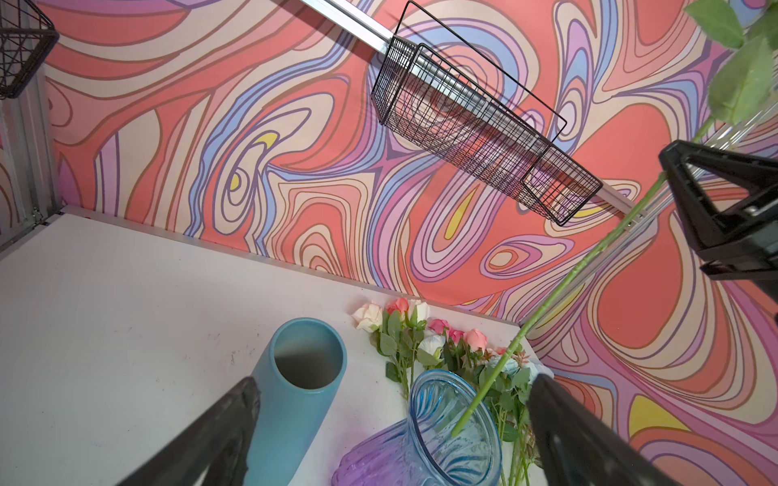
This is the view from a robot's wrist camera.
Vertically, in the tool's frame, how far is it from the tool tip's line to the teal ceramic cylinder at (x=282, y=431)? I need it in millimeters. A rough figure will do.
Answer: down by 155 millimetres
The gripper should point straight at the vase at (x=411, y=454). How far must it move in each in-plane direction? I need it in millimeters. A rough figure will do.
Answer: right by 20 millimetres and down by 185 millimetres
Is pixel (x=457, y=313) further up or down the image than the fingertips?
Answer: up
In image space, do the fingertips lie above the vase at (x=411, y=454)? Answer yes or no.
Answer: yes
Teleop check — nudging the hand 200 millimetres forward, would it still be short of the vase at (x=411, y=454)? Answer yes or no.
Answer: no
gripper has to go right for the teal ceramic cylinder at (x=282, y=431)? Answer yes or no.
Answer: no
